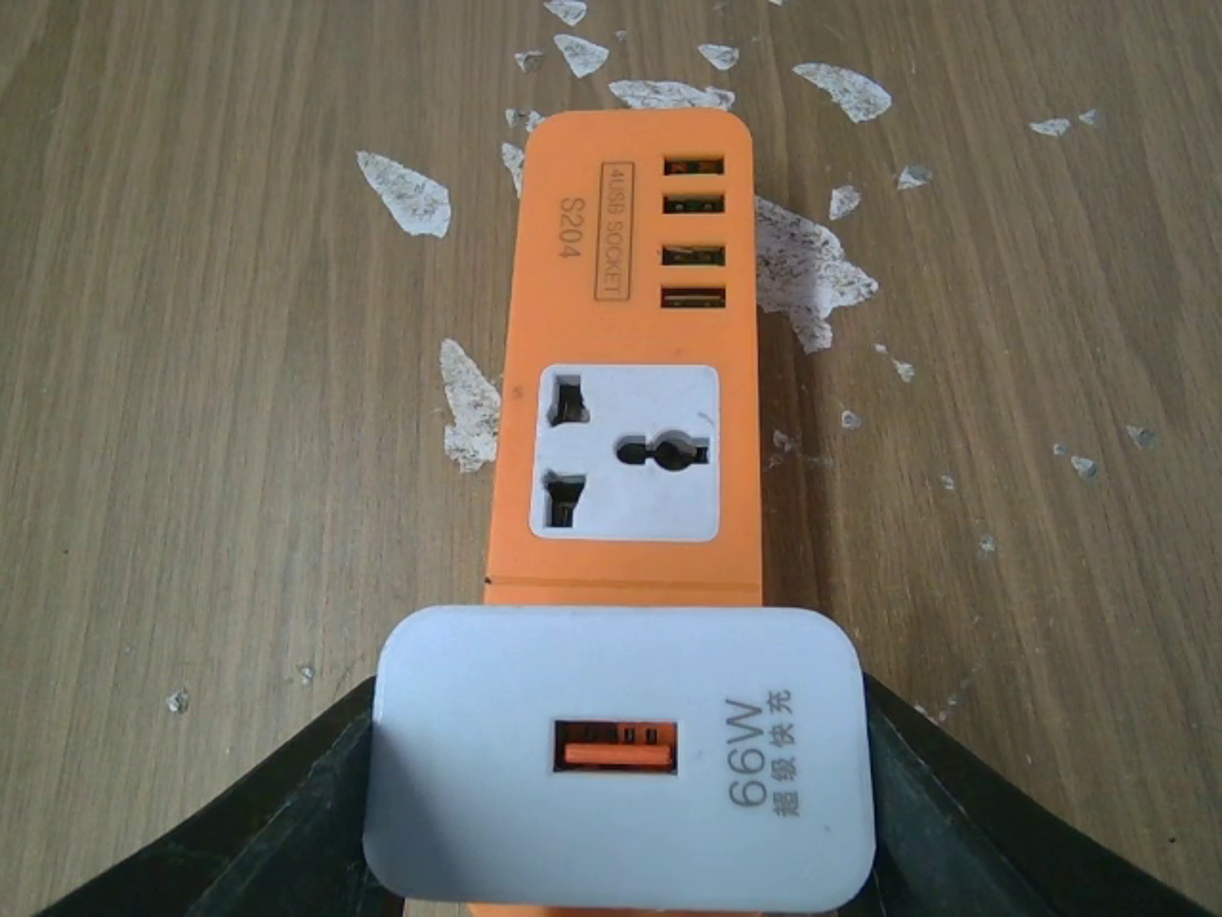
- teleop here, will the socket at (x=631, y=472) fit between the pads at 0.7 inches open? True or false?
- False
- The plug at (x=524, y=784) and the socket at (x=631, y=472): which is further from the camera?
- The socket
